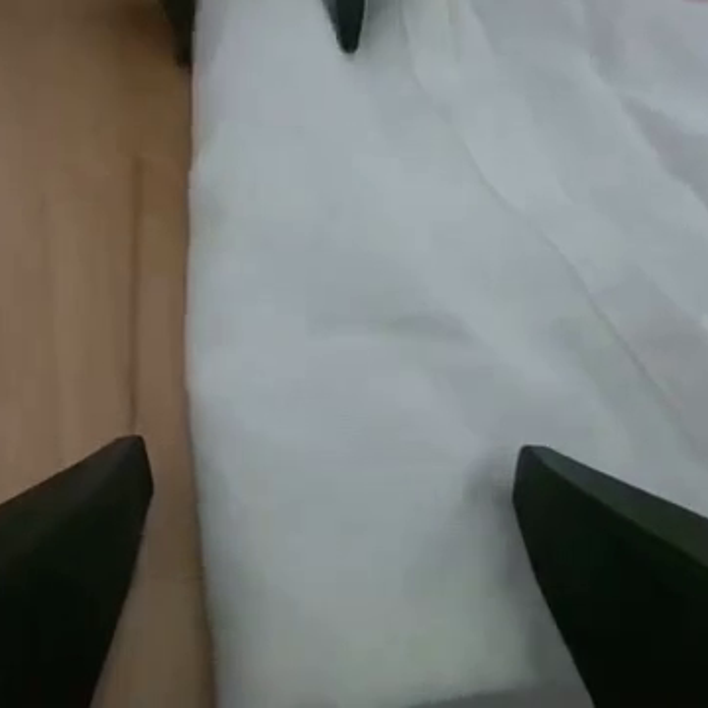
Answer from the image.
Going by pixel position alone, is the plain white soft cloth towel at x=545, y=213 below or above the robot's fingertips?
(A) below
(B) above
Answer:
(B) above
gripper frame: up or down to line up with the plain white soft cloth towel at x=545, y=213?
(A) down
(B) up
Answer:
(B) up
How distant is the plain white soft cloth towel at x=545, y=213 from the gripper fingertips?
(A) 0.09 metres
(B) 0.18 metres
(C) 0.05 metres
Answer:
(A) 0.09 metres
